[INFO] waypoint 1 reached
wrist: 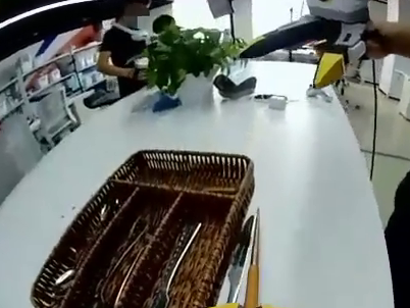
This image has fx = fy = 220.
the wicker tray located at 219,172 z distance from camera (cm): 38.3
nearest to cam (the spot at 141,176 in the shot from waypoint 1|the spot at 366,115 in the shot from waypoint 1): spot at 141,176 in the shot from waypoint 1
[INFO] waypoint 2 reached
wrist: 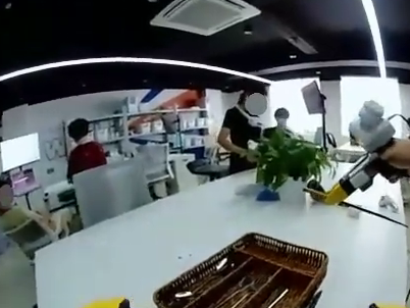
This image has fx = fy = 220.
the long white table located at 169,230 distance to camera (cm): 78.3
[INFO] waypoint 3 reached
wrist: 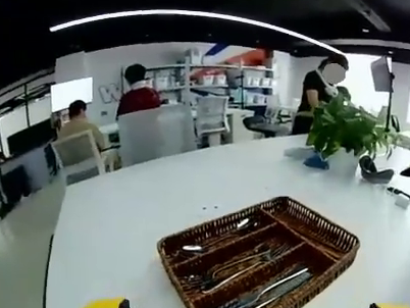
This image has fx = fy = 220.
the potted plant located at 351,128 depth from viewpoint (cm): 64.7
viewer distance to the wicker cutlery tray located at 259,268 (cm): 31.1
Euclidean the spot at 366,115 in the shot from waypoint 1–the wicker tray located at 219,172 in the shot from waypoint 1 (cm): 270.5
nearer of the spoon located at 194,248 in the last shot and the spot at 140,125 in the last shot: spoon located at 194,248 in the last shot
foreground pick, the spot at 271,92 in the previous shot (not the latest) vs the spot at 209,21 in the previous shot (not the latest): spot at 209,21 in the previous shot (not the latest)
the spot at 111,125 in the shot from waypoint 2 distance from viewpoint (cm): 514.8
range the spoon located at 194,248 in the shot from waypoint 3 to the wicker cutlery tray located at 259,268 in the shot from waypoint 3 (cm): 15.4
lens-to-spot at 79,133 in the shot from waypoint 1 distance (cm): 89.2
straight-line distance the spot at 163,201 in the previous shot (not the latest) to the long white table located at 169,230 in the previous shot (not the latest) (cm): 39.5
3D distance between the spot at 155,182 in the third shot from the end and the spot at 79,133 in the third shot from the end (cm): 71.1
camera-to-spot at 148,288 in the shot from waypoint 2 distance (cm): 45.2
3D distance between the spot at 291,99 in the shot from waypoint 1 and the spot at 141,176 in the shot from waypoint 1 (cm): 58.6
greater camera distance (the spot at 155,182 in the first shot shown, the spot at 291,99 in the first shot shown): spot at 291,99 in the first shot shown
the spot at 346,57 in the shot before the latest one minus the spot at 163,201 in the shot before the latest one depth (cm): 232.3
